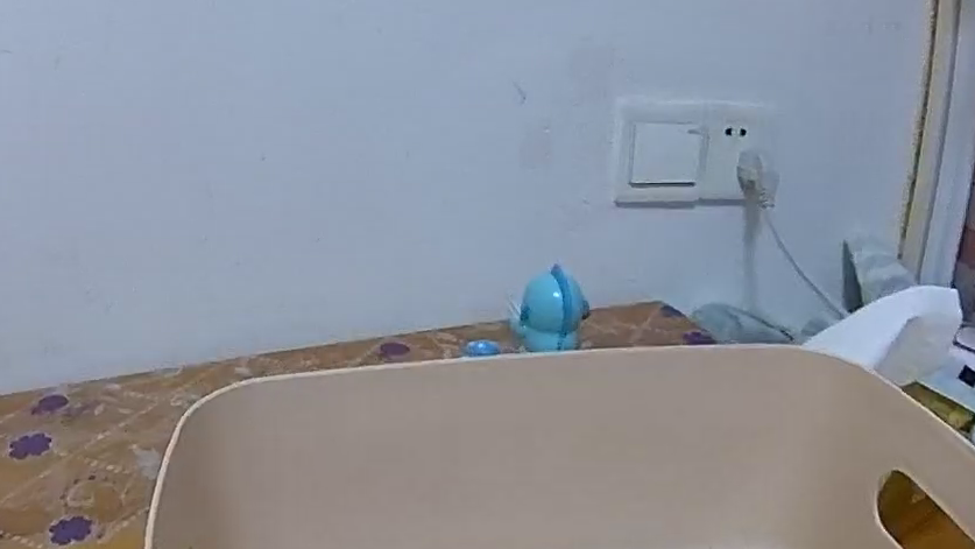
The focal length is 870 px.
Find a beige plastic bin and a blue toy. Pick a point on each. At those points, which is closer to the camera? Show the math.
Beige plastic bin: at (697, 491), depth ≈ 39.7 cm
Blue toy: at (548, 318), depth ≈ 60.1 cm
Depths: 39.7 < 60.1
Answer: beige plastic bin
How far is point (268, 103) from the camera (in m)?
0.559
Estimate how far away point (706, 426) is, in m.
0.383
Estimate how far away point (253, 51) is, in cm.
54.0
